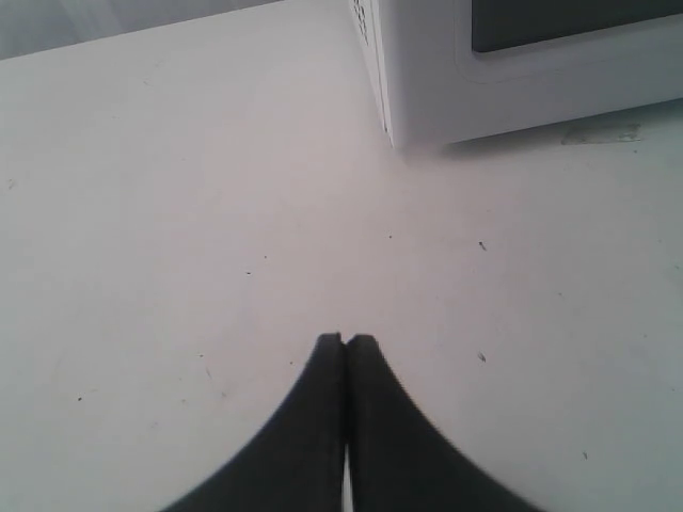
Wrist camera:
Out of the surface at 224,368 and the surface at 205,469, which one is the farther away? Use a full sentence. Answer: Between the surface at 224,368 and the surface at 205,469, the one lying at greater depth is the surface at 224,368.
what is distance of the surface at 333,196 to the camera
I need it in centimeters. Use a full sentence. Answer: The camera sees the surface at 333,196 at a depth of 36.8 cm.
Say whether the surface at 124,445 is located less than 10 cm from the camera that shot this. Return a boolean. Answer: false
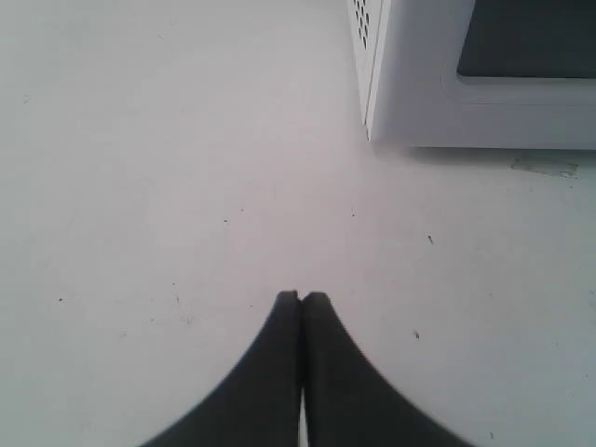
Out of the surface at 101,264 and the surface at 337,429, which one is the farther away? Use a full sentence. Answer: Between the surface at 101,264 and the surface at 337,429, the one lying at greater depth is the surface at 101,264.
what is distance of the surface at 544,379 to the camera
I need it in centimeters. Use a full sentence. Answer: The camera sees the surface at 544,379 at a depth of 24.1 cm.
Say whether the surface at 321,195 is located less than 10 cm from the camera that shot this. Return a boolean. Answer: false
